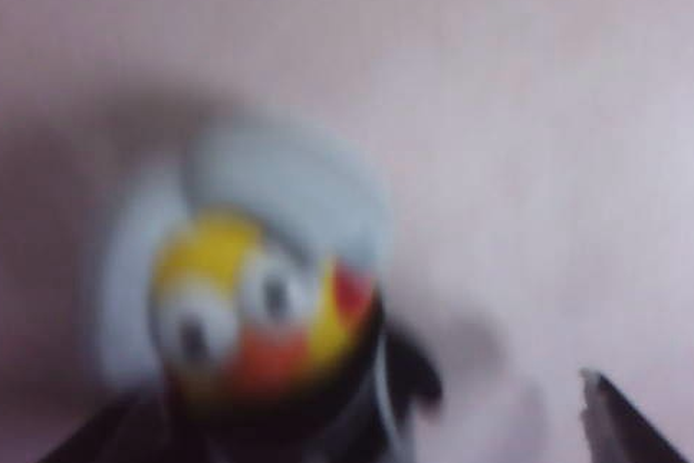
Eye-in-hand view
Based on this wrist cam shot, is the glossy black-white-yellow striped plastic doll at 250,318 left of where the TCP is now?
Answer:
Yes
